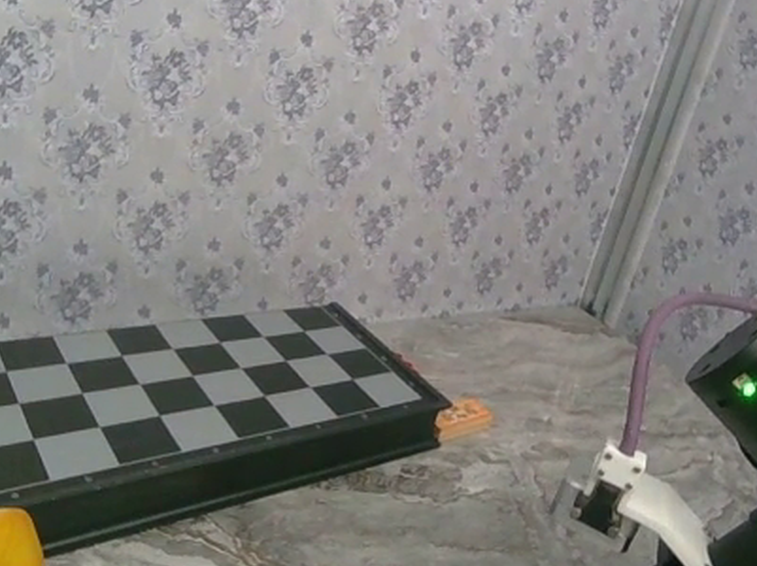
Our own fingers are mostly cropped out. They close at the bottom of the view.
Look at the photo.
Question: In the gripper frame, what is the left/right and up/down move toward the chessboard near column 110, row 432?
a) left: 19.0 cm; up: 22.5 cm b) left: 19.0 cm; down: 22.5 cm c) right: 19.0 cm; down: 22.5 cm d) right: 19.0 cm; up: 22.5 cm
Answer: b

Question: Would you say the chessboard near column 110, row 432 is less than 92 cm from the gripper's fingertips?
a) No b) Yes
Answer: b

